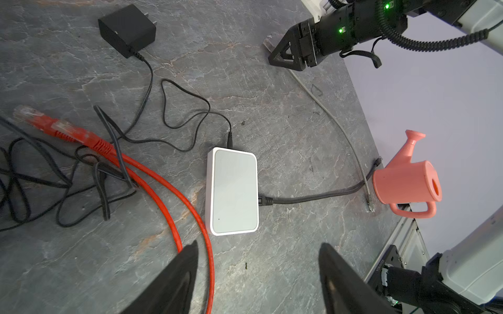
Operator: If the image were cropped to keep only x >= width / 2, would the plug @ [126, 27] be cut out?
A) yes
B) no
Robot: A) yes
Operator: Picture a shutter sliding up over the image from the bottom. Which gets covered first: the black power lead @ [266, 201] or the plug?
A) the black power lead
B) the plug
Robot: A) the black power lead
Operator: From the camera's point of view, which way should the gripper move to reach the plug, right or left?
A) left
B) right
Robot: A) left
